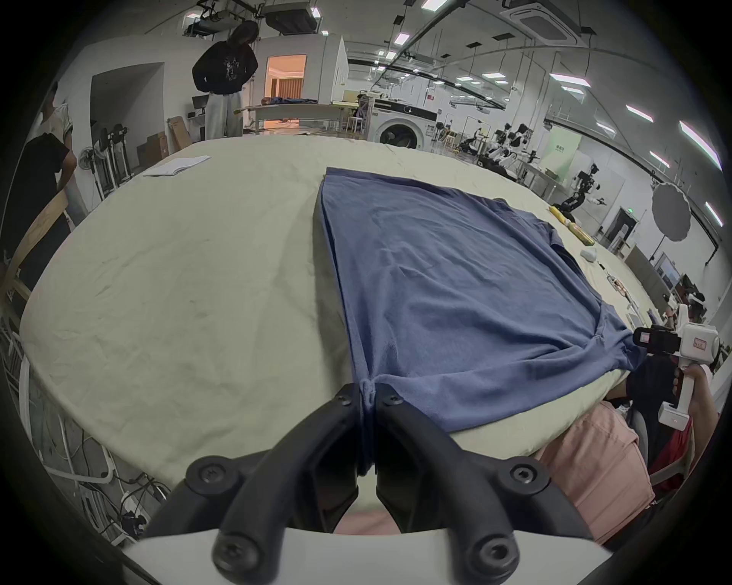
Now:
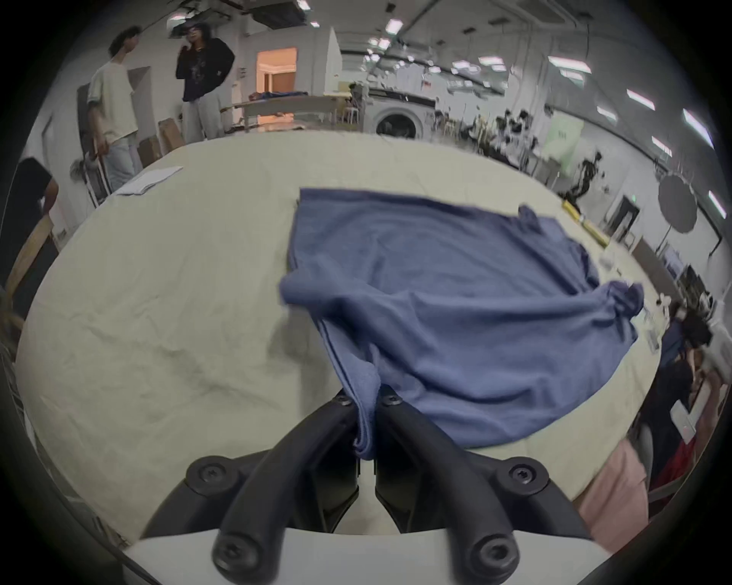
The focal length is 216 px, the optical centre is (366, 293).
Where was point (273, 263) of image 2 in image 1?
[310, 223]
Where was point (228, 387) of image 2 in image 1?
[279, 292]
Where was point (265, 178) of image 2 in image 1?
[292, 169]
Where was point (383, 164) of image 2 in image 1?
[389, 167]
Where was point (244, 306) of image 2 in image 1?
[291, 245]
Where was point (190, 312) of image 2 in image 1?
[244, 248]
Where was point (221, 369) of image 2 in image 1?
[273, 281]
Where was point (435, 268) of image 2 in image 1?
[430, 235]
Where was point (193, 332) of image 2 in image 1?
[248, 260]
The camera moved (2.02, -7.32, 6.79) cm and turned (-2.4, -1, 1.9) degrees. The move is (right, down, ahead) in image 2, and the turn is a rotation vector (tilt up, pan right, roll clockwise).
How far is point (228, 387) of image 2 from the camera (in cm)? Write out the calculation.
Match in image 1: (279, 292)
Lens distortion: too large to triangulate
Depth ~ 12.4 cm
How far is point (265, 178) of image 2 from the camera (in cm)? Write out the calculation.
Match in image 1: (292, 169)
Lens distortion: too large to triangulate
Depth ~ 33.4 cm
